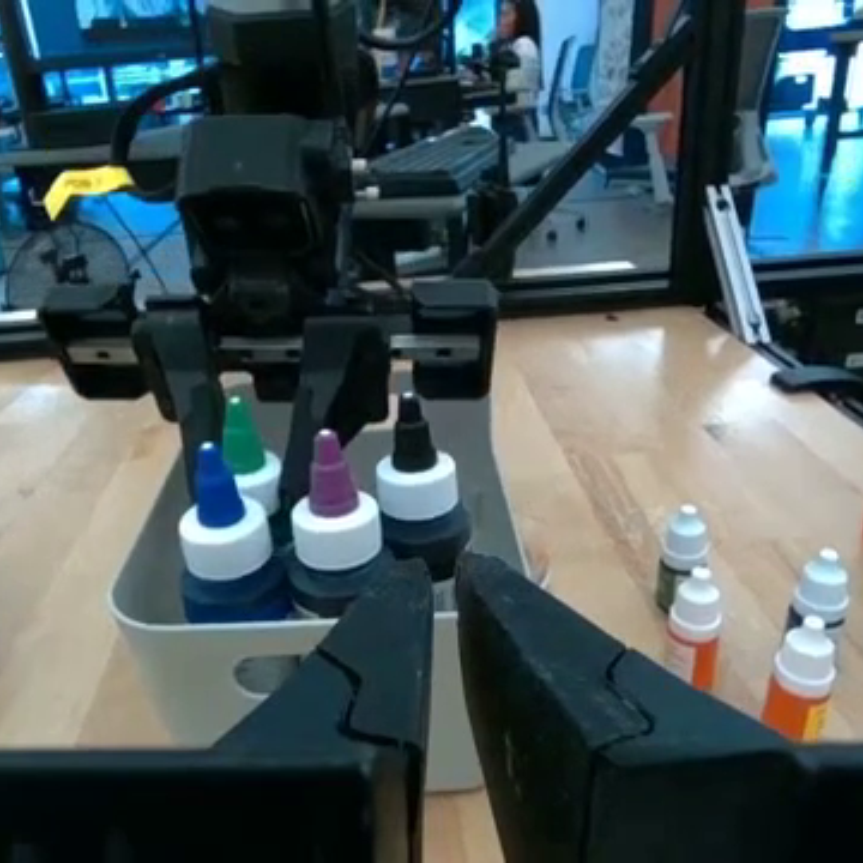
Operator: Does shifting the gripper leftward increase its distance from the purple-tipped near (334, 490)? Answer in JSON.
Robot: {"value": false}
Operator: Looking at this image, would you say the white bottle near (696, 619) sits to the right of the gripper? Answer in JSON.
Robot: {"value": true}
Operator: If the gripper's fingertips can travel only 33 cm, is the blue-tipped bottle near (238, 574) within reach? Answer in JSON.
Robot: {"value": true}
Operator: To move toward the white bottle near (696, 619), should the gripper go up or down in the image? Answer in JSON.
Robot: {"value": "down"}
